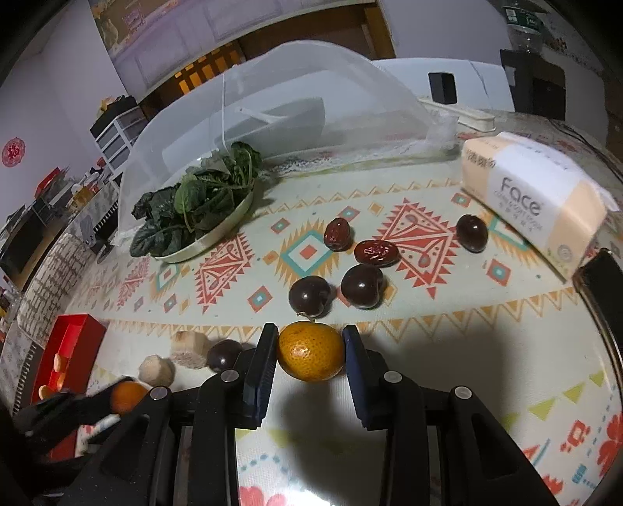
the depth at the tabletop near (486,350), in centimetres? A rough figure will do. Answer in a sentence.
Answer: The z-distance from the camera to the tabletop near (486,350) is 10 cm.
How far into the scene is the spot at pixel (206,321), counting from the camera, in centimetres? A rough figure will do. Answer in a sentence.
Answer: In camera coordinates, the spot at pixel (206,321) has a depth of 19 cm.
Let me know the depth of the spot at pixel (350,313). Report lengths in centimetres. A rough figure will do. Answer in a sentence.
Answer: The camera sees the spot at pixel (350,313) at a depth of 15 cm.
